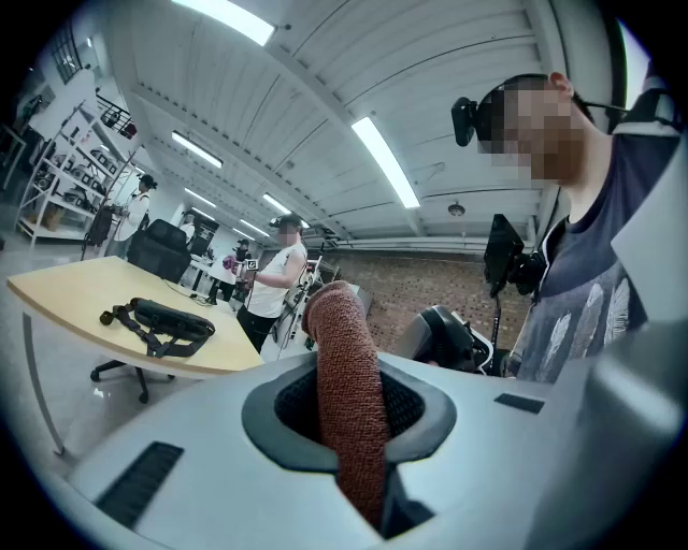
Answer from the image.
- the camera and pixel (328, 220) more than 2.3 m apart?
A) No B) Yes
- B)
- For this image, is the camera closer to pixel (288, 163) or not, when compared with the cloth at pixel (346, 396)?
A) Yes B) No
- B)
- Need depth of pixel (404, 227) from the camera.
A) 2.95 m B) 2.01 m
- A)
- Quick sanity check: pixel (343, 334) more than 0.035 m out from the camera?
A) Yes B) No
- A)
